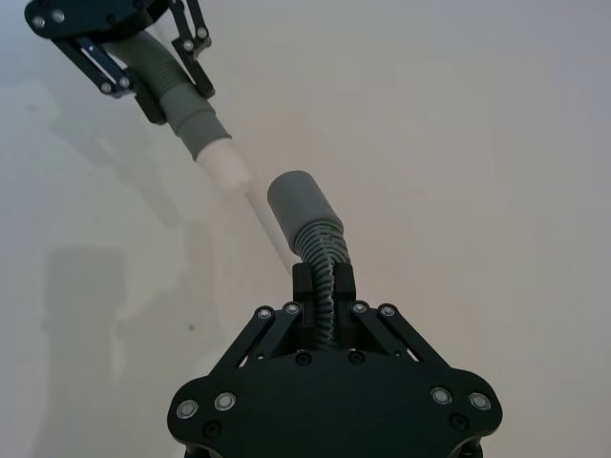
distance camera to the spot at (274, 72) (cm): 47.5
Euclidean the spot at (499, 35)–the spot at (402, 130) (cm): 24.0
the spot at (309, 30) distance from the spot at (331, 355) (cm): 48.6
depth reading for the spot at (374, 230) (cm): 42.8
